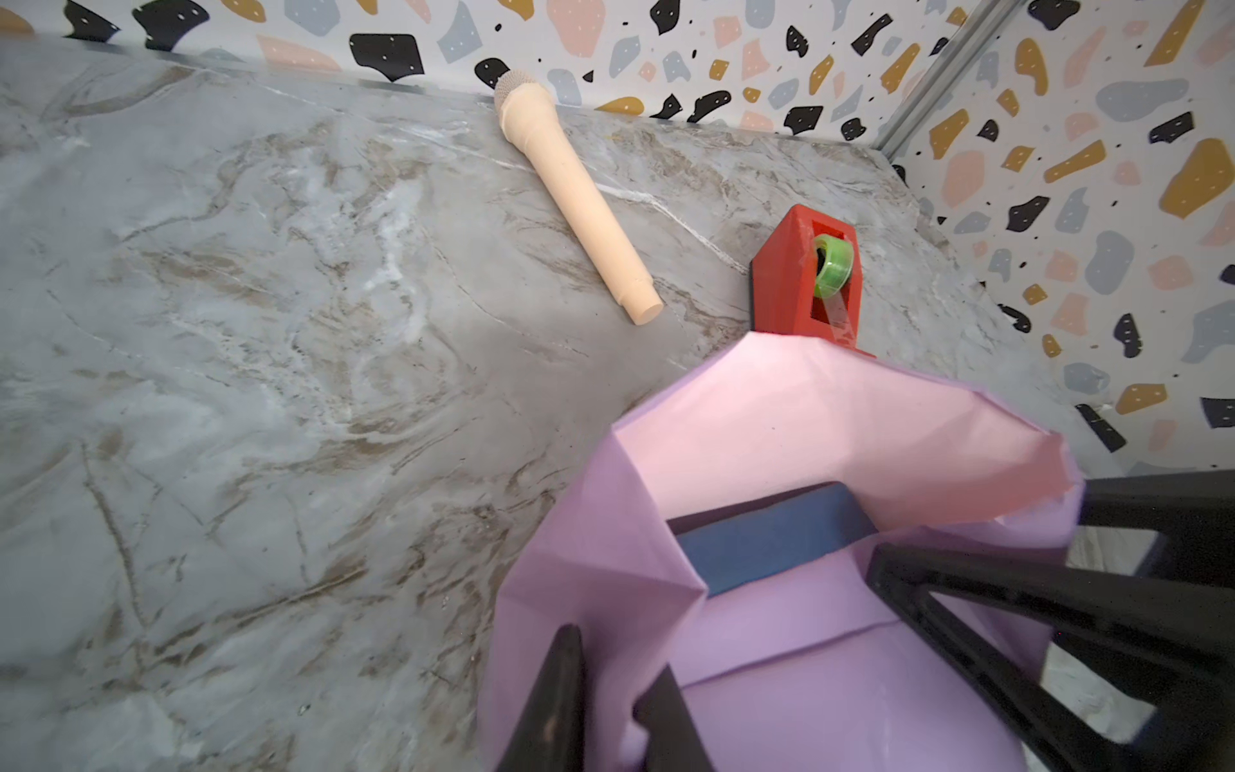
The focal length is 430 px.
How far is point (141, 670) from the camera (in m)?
0.173
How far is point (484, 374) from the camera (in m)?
0.276
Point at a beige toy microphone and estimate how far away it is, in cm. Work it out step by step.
Position in the image: (534, 132)
Endpoints: (505, 74), (642, 323)
Apparent size = √((642 - 505)² + (323 - 74)²) = 284 px
Physical size ≈ 23.1 cm
Distance = focal length · physical size / apparent size = 430 · 23.1 / 284 = 35.0 cm
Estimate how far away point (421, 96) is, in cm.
38.2
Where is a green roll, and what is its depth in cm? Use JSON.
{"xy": [833, 250], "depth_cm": 31.5}
